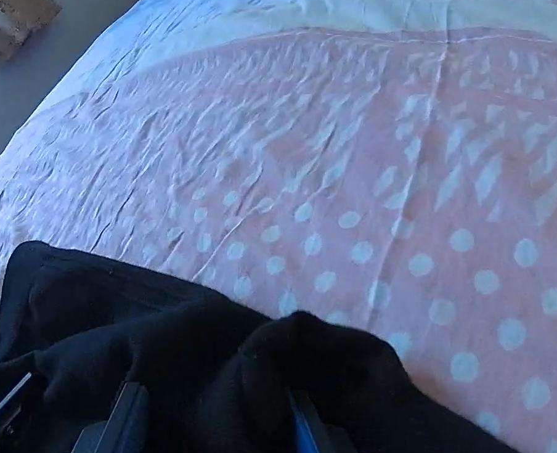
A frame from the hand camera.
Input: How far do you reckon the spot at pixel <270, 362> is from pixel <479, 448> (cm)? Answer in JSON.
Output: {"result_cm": 7.0}
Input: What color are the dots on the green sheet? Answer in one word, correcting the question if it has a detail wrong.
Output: Pink (the sheet's color, not green)
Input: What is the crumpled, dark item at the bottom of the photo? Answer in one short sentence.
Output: It is a piece of black cloth, possibly a garment.
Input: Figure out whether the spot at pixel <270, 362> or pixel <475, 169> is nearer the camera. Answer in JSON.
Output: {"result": "spot at pixel <270, 362>"}
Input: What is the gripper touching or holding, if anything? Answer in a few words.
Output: Apparently some dark fabric
